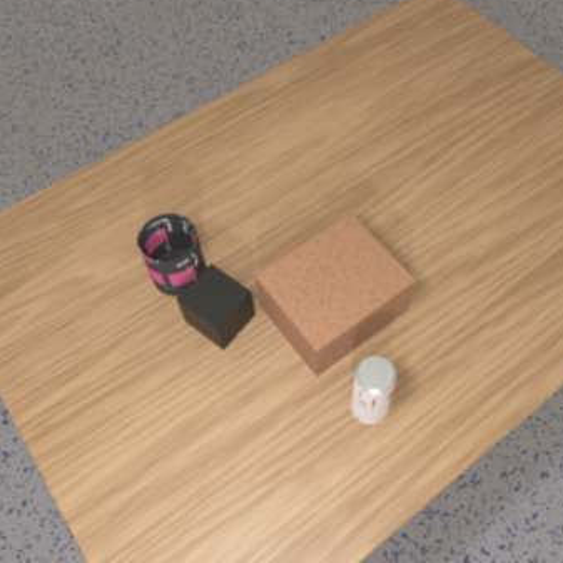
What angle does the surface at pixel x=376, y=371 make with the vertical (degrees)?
90
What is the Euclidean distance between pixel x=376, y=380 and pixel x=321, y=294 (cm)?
16.0
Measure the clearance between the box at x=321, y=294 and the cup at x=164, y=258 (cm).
10.0
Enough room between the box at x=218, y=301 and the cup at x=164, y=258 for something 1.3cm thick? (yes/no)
Yes
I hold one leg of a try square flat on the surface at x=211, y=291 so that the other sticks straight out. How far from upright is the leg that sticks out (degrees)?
0
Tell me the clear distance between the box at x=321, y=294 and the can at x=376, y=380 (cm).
5.4
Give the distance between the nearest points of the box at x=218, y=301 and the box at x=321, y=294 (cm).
1.4
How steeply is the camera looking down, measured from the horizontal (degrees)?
61
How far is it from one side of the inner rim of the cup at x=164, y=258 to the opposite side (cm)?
8.4
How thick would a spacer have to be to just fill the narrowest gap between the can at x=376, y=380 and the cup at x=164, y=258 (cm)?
30.0
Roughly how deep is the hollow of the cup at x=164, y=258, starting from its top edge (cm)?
9.9
